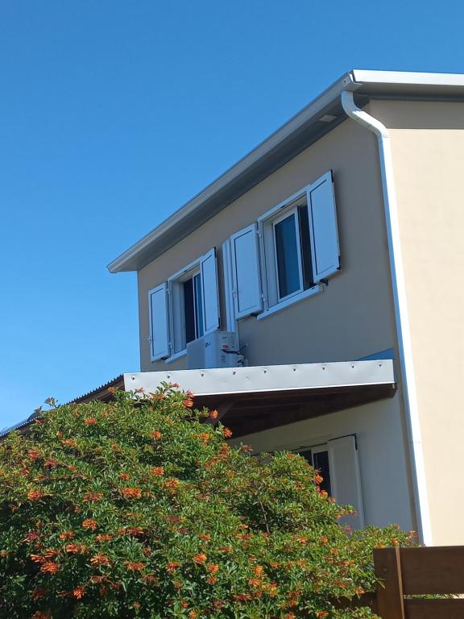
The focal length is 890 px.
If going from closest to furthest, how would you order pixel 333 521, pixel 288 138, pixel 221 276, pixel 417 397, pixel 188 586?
pixel 188 586, pixel 333 521, pixel 417 397, pixel 288 138, pixel 221 276

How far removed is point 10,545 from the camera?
564 cm

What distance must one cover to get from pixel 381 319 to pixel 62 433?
3927 mm

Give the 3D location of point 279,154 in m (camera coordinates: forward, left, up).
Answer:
(10.78, -0.57, 1.87)

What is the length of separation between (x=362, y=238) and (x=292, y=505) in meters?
4.17

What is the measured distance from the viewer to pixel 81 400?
8266 mm

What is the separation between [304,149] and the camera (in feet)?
34.5

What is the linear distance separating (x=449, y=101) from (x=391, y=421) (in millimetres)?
3599

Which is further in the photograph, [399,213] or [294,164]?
[294,164]

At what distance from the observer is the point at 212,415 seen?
7578 mm

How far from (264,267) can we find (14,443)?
542 cm

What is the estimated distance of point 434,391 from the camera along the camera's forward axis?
8.73m

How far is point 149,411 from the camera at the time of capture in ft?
21.3

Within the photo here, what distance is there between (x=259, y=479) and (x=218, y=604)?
127 cm

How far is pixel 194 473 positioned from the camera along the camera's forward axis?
20.1 feet

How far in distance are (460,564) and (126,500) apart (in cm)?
201

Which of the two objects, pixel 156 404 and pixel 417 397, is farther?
pixel 417 397

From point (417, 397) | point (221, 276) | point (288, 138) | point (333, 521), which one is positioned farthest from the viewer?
point (221, 276)

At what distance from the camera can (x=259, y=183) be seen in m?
11.4

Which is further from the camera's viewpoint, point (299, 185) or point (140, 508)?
point (299, 185)

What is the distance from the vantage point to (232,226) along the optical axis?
39.5 feet

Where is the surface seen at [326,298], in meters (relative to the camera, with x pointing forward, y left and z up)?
(9.92, -1.05, 0.12)

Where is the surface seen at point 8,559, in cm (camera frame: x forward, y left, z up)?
(570, 143, -160)
